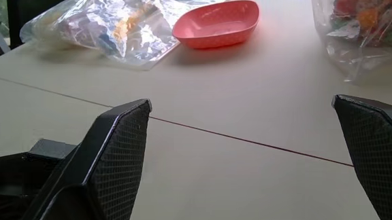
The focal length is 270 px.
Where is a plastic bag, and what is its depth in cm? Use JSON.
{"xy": [122, 15], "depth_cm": 54.5}
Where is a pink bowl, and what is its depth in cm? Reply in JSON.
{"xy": [219, 24], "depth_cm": 52.2}
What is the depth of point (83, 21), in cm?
52.2
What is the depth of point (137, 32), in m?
0.509
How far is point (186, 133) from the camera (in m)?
0.301
